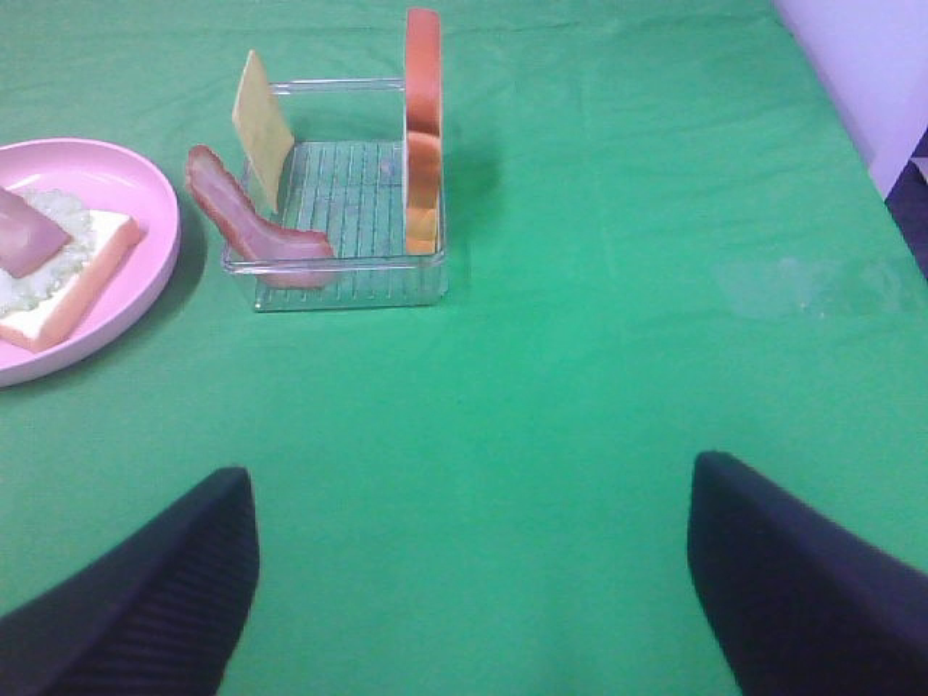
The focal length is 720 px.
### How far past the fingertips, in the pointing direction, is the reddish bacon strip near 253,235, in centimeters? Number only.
33.5

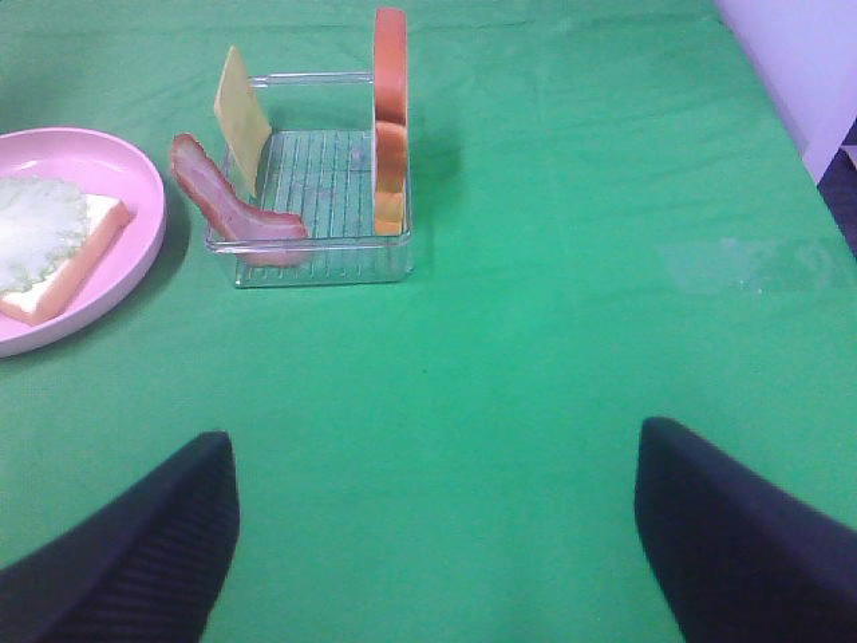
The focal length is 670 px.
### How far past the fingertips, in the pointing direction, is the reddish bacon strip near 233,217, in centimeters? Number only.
33.5

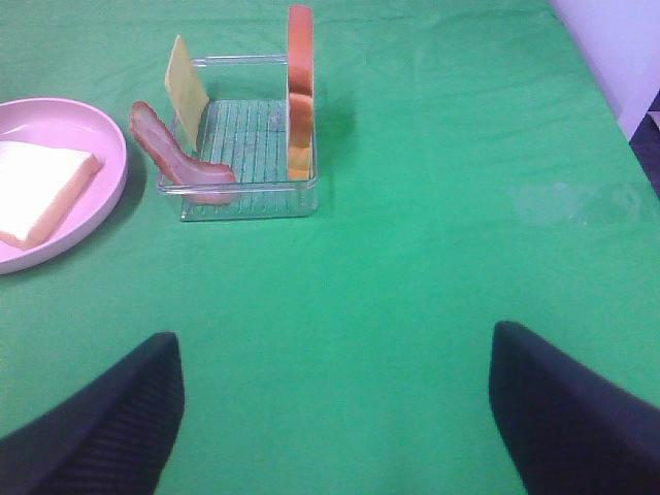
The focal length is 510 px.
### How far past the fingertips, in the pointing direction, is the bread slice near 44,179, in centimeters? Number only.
34.3

